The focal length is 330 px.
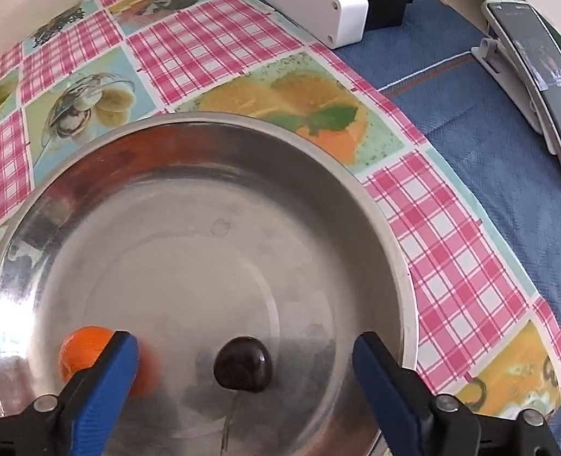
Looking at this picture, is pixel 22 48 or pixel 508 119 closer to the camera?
pixel 508 119

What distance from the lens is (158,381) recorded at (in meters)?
0.15

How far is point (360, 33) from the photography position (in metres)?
0.23

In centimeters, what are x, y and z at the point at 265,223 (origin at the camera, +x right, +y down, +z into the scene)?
(-0.8, -0.2, 18.1)

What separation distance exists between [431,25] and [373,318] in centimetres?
28.8

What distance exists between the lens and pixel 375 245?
0.15 m

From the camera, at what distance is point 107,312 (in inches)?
6.55

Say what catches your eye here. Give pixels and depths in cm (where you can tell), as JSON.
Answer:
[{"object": "stand", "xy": [520, 87]}, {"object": "dark cherry", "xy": [242, 363], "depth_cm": 13.6}, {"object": "white box", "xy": [314, 0], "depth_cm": 22.0}, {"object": "steel bowl", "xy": [191, 126], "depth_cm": 17.6}]

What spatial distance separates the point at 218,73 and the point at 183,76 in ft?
0.10

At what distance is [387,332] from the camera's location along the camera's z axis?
0.14 meters

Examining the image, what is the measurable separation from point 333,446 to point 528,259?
0.16 m

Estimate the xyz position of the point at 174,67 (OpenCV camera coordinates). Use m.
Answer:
(-0.083, -0.134, 0.241)

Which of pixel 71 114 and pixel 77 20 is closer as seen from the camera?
pixel 71 114

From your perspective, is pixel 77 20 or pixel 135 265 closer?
pixel 135 265

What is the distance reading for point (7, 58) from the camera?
0.29 meters

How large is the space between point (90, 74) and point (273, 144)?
0.21 metres

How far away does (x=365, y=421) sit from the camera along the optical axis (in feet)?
0.40

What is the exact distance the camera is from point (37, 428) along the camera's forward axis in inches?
1.97
